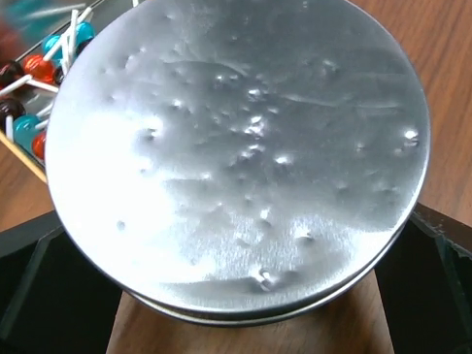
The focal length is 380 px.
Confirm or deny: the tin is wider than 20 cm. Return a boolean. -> false
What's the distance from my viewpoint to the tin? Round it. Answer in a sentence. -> In camera coordinates, the tin has a depth of 8 cm.
